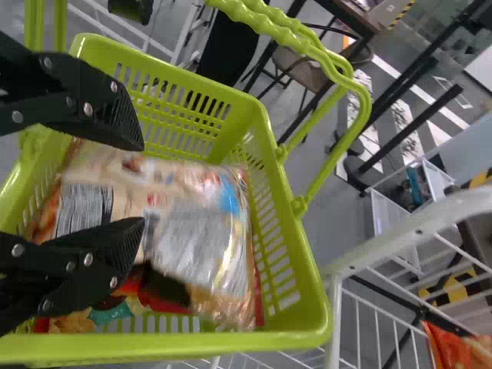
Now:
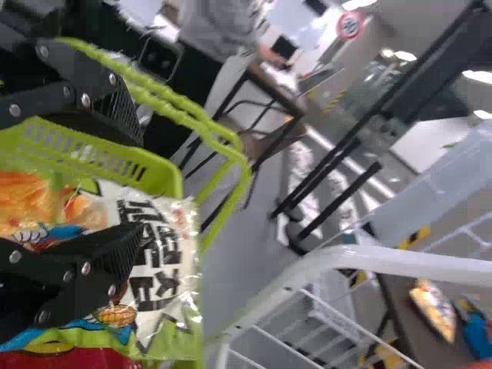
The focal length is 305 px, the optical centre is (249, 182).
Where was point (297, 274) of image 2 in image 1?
[433, 218]
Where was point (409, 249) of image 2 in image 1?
[486, 183]
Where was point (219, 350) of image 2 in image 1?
[332, 289]
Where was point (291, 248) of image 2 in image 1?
[350, 183]
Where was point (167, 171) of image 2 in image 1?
[252, 107]
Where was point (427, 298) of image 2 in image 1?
out of view
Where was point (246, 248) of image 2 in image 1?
[305, 183]
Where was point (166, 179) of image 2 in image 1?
[251, 116]
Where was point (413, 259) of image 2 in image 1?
out of view
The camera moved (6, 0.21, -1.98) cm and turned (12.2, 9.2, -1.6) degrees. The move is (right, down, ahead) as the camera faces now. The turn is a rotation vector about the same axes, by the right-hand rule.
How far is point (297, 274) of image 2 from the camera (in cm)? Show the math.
Match in image 1: (433, 218)
Lens distortion: small
Corrected for the turn = (433, 218) rotated by (-12.2, -9.2, 1.6) degrees = (377, 285)
Parallax in x = 377 - 297 = 80 px
Pixels from centre = 377 - 249 = 128 px
Depth = (focal length * move right - pixels from centre * move ahead) / parallax = (305 * 6 - 128 * (-1.98)) / 80 = (1830 - (-253.44)) / 80 = 2083.44 / 80 = 26.0 cm
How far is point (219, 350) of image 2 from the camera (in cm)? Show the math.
Match in image 1: (332, 289)
Lens distortion: small
Corrected for the turn = (332, 289) rotated by (-12.2, -9.2, 1.6) degrees = (283, 366)
Parallax in x = 283 - 219 = 64 px
Pixels from centre = 283 - 249 = 34 px
Depth = (focal length * move right - pixels from centre * move ahead) / parallax = (305 * 6 - 34 * (-1.98)) / 64 = (1830 - (-67.32)) / 64 = 1897.32 / 64 = 29.6 cm
